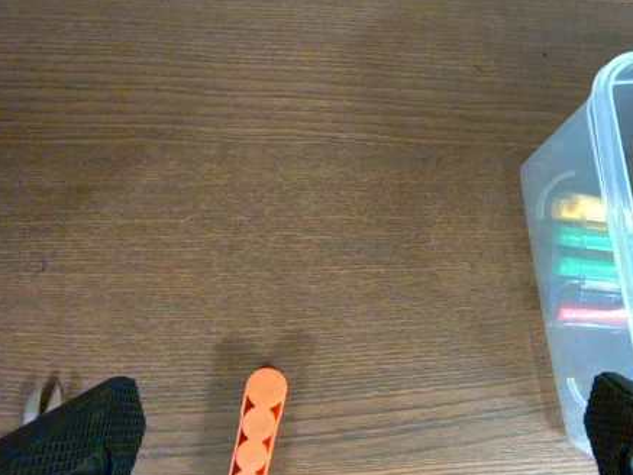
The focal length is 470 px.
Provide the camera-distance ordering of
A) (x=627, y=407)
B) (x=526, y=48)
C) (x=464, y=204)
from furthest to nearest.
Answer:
(x=526, y=48)
(x=464, y=204)
(x=627, y=407)

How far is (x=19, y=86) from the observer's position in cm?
27.9

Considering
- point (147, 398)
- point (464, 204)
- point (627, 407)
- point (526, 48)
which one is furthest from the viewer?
point (526, 48)

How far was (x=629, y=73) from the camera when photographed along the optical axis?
176 mm

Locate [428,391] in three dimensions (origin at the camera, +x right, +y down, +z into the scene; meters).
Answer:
(0.059, 0.082, 0.245)

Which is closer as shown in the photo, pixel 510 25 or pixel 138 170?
pixel 138 170

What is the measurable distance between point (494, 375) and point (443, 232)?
83 millimetres

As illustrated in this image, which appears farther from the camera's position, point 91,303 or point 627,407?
point 91,303

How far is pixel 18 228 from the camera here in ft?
0.86

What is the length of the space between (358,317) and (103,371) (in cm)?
13.1

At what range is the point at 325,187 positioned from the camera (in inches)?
10.54

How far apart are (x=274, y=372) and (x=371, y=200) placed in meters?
0.11

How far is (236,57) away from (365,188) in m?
0.11

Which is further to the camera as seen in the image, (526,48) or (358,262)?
(526,48)

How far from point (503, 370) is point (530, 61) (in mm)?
192

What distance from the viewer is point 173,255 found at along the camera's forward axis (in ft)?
0.85

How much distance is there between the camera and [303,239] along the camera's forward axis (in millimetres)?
261

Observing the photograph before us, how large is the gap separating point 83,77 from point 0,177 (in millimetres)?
70

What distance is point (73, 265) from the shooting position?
0.26m

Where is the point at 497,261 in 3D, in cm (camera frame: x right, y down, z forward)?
(10.3, 1.4, 25.9)

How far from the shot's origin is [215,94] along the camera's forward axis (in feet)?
0.92

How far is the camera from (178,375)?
0.811 feet

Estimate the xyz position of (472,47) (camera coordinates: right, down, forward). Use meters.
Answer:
(0.099, -0.121, 0.287)
